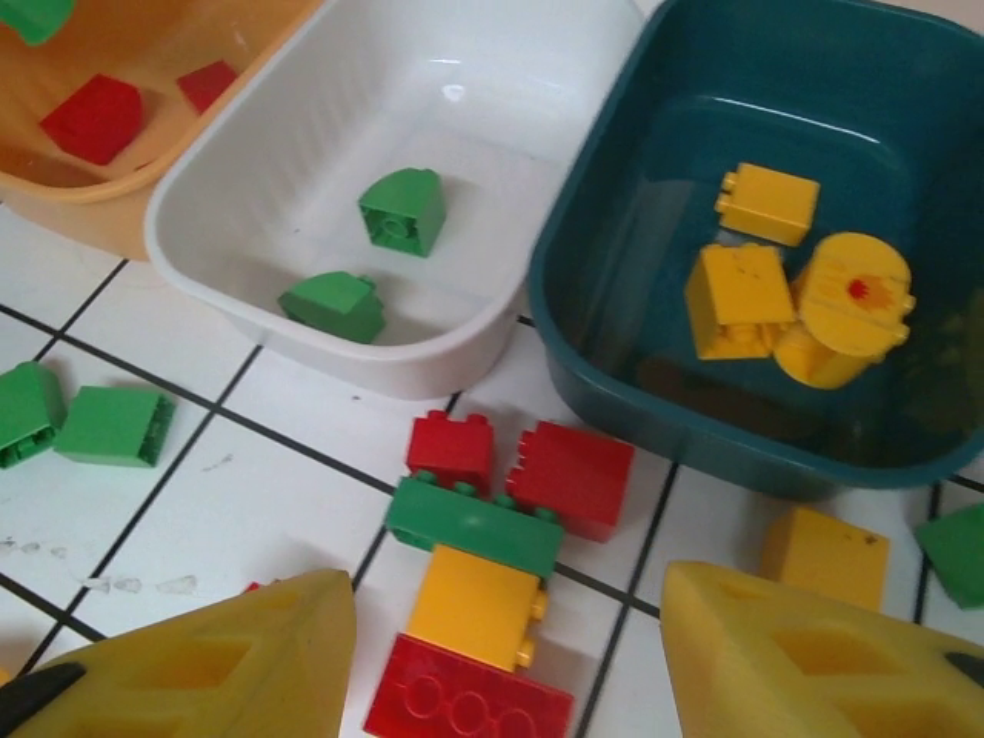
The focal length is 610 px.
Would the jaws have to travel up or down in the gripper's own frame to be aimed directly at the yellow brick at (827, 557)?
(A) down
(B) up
A
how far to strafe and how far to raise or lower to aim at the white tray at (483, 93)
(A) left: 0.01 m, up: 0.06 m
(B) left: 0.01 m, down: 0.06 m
A
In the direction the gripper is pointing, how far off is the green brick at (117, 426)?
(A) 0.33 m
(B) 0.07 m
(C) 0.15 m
C
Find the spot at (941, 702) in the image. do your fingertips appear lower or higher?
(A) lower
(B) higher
B
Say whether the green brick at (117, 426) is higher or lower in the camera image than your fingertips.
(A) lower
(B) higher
B
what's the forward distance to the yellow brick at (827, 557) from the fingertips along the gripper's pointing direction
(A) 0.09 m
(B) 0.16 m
A
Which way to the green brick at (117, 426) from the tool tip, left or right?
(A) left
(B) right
A
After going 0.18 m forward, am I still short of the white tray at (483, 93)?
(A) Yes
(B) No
A
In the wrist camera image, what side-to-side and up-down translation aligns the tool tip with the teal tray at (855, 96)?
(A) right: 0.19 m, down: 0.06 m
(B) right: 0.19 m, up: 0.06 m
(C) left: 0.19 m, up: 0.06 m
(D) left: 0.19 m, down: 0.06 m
B
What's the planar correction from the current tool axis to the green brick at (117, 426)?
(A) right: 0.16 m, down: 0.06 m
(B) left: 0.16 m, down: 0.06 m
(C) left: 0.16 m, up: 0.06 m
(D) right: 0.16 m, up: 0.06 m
B
